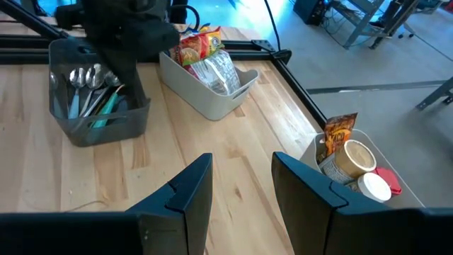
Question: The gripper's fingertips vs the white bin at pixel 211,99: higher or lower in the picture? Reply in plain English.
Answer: In the picture, the gripper's fingertips appear lower than the white bin at pixel 211,99.

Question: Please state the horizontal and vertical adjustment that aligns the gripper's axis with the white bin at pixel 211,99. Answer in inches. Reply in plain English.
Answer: Move 1.4 inches left and 2.0 inches down.

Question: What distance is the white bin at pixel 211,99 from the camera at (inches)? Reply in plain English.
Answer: It's about 17.3 inches away.

